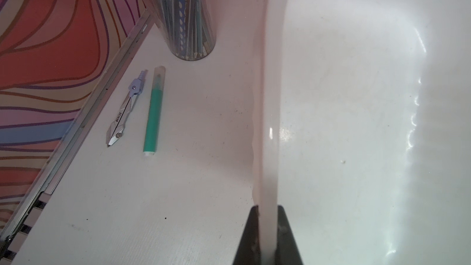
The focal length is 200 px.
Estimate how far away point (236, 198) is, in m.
0.298
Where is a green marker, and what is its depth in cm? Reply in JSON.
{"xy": [151, 135], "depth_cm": 30.5}
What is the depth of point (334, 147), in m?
0.148
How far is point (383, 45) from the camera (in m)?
0.144
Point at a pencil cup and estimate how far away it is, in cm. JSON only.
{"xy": [175, 2], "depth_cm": 24.0}
